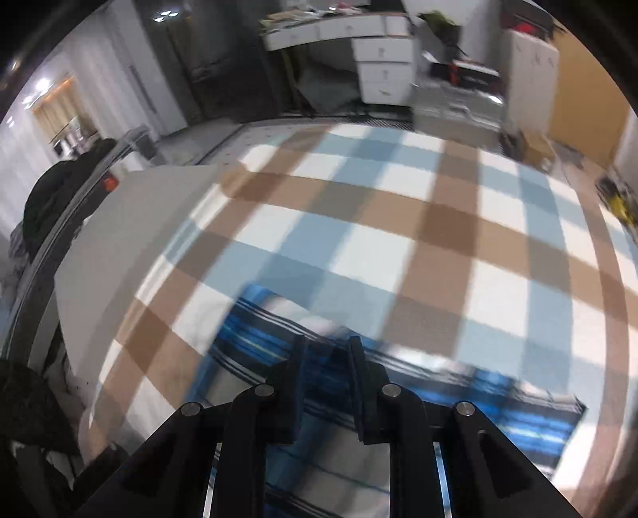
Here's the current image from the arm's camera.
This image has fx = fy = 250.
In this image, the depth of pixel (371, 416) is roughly 71 millimeters.
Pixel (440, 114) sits 962 millimeters from the camera.
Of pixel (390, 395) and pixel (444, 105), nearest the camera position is pixel (390, 395).
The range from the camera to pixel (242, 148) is 1492 millimeters.
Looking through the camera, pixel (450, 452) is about 57 millimeters away.
